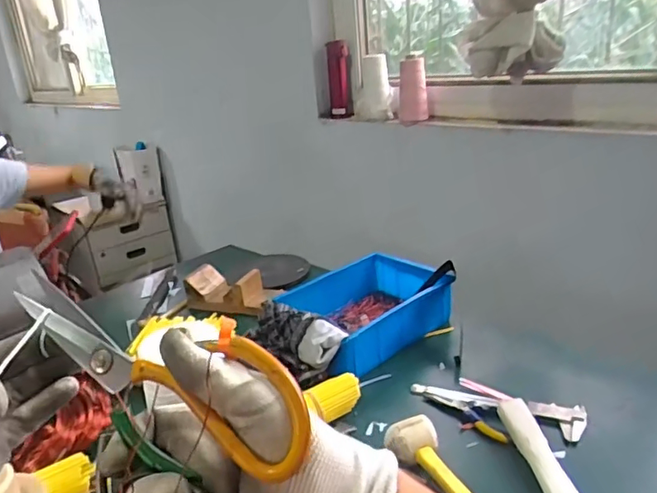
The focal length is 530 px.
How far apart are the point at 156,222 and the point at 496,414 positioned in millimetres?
2414

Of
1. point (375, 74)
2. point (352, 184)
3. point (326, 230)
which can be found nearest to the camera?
point (375, 74)

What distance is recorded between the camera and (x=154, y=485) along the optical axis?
0.259 meters

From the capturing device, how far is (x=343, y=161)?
2061mm

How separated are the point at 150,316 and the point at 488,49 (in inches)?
35.37

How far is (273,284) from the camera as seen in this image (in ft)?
4.216

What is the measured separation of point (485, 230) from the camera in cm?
165.7

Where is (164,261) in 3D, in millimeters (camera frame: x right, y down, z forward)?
(-883, 82, 2862)

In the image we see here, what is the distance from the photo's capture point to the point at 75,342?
29.3 cm

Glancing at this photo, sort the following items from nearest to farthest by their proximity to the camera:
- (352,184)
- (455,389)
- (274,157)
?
(455,389)
(352,184)
(274,157)

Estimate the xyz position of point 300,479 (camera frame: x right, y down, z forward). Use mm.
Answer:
(-14, 115, 264)

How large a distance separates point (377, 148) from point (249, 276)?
93.5cm

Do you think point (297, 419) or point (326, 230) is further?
point (326, 230)

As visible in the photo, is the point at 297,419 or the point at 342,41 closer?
the point at 297,419

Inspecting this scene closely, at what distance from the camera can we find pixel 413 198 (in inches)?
72.39

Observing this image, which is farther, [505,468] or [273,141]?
[273,141]

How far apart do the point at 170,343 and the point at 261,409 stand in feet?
0.183

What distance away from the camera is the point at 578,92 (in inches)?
48.46

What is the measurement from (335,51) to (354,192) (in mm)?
559

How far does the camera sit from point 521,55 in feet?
3.636

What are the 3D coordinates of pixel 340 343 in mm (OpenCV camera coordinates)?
(17, 142, 782)

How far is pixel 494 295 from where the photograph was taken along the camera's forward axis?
1.678 metres

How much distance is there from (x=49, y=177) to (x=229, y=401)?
1353 mm
